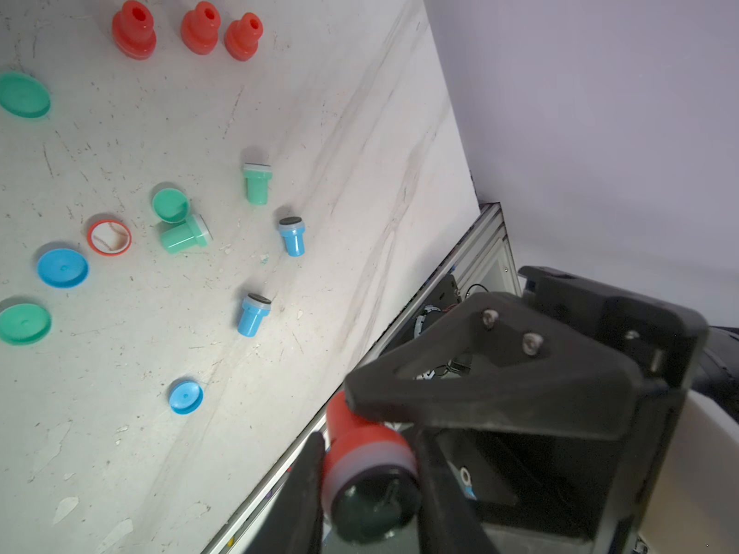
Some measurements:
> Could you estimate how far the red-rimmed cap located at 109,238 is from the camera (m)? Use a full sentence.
The red-rimmed cap located at 109,238 lies at roughly 0.24 metres from the camera.
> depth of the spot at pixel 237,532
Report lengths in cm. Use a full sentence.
Relative to the camera, the spot at pixel 237,532 sits at a depth of 33 centimetres.
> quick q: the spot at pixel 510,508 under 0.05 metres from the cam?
No.
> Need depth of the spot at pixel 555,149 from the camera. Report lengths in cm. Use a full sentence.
The camera sees the spot at pixel 555,149 at a depth of 52 centimetres.
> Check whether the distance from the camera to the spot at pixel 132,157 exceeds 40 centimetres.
No.
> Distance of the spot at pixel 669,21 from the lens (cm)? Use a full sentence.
The estimated depth of the spot at pixel 669,21 from the camera is 36 centimetres.
